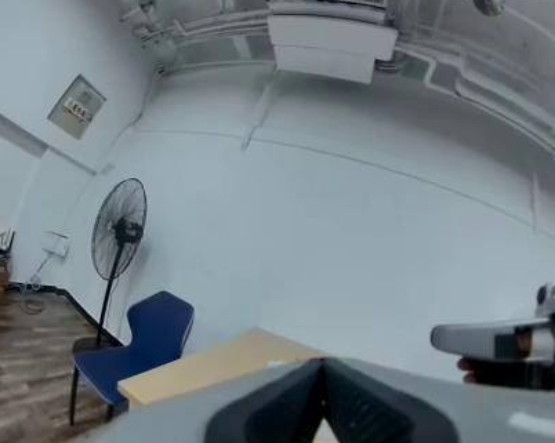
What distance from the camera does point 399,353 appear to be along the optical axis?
958mm

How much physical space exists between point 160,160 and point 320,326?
6.579 ft

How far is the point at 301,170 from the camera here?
153.3 centimetres

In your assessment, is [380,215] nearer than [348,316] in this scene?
No

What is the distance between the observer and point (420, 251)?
114.2 cm

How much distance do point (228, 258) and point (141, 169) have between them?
1.401m

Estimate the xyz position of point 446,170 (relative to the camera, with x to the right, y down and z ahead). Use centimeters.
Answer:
(126.9, -44.8, 129.4)

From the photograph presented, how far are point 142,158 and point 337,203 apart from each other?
6.481ft

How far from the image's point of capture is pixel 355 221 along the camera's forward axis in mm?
1311

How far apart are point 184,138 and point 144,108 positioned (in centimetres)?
108.1

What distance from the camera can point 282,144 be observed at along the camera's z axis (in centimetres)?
165.8

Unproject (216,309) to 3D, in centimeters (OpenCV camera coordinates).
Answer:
(-43.0, 58.2, 132.2)

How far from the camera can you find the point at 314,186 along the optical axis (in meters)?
1.463

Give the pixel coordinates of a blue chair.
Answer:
(135, 348)

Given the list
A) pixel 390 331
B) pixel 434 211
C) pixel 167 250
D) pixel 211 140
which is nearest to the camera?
pixel 390 331

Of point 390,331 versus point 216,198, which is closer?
point 390,331

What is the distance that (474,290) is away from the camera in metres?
0.959

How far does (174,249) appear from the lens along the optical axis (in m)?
1.560
